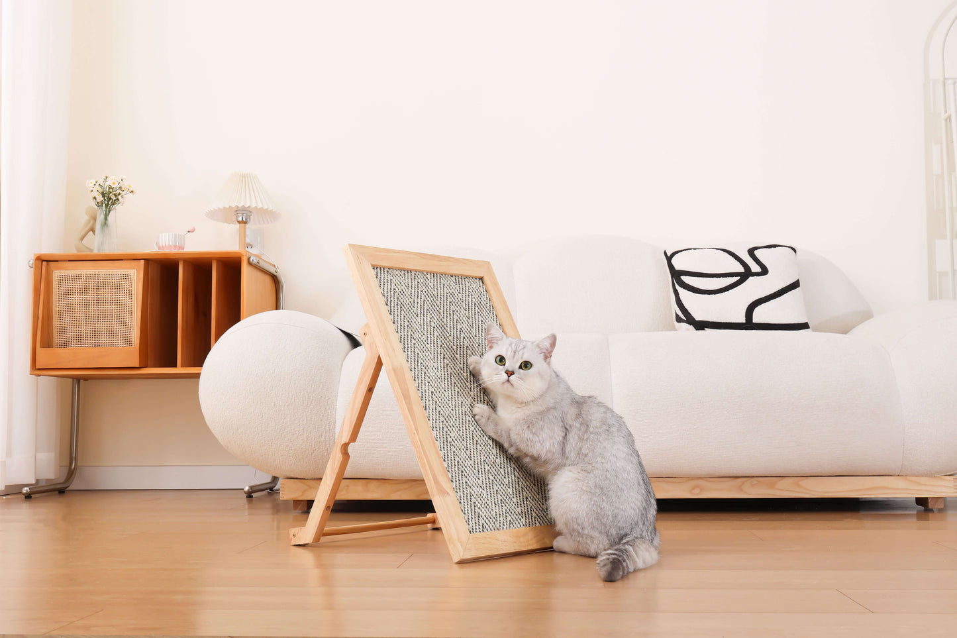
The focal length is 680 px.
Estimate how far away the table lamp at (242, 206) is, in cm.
260.0
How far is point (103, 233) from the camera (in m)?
2.555
